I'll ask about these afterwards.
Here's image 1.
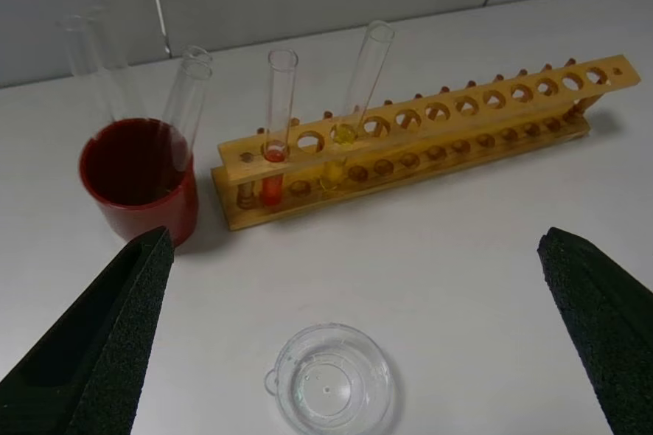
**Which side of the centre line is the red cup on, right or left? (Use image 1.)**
Left

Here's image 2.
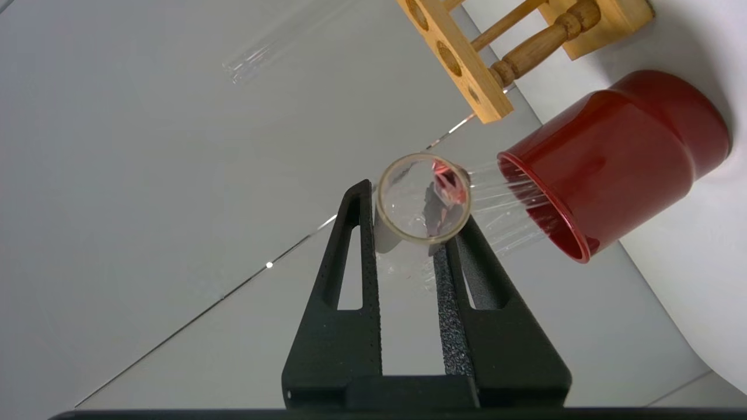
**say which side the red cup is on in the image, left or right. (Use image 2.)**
Right

